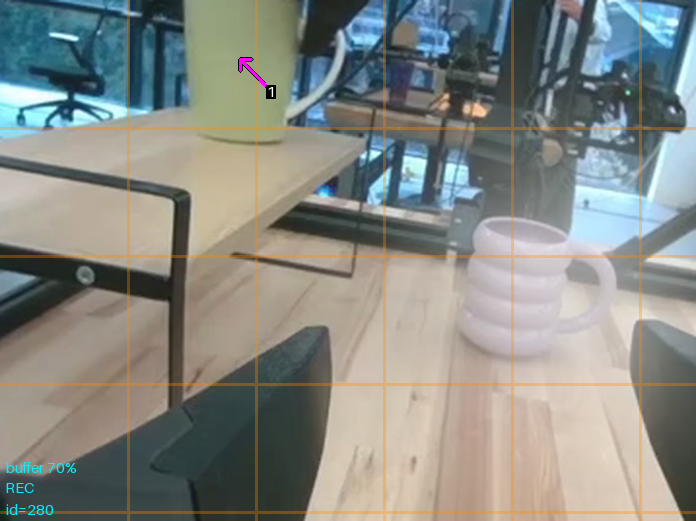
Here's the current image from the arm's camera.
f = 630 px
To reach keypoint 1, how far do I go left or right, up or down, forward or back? left 5.9 inches, up 0.9 inches, forward 15.9 inches
